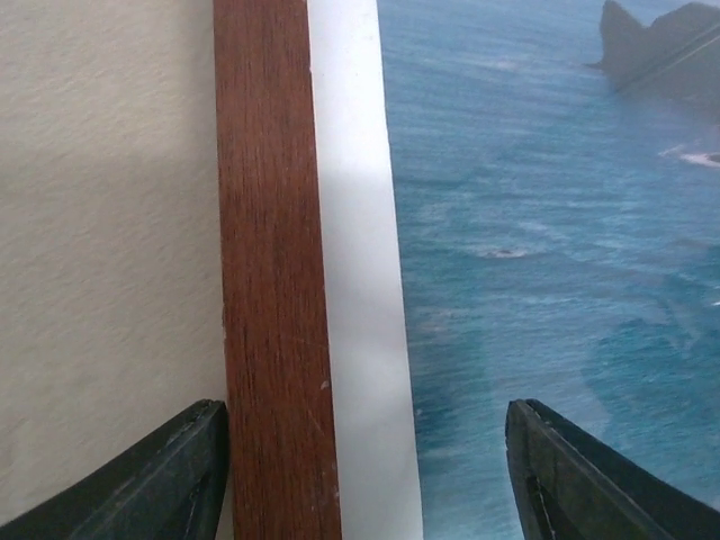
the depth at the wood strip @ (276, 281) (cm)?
Approximately 8.2 cm
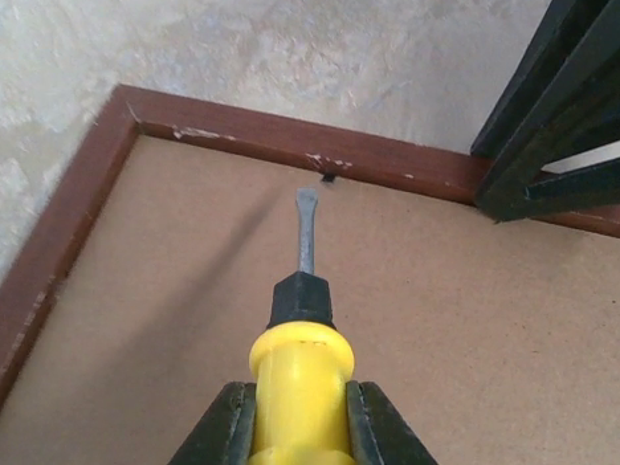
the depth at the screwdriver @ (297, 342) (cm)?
Approximately 9.4 cm
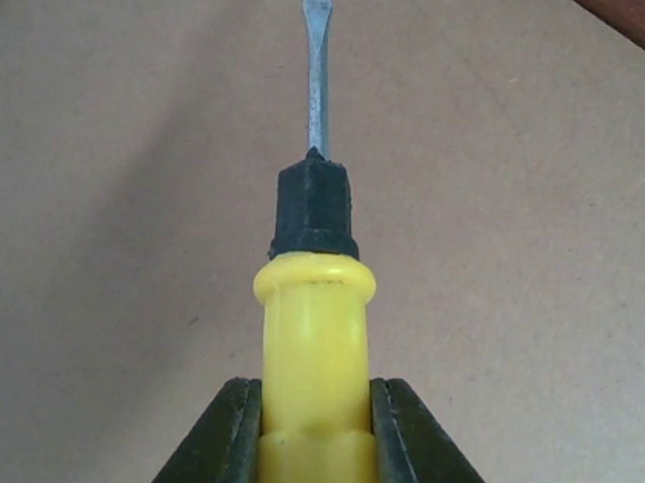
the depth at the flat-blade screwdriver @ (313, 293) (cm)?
Approximately 8.7 cm
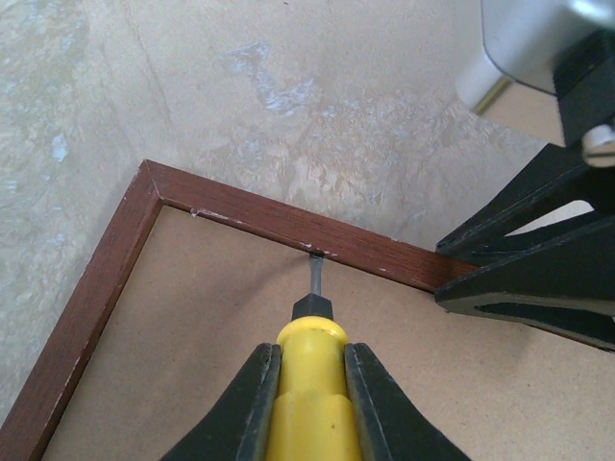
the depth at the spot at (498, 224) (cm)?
Approximately 13.1 cm
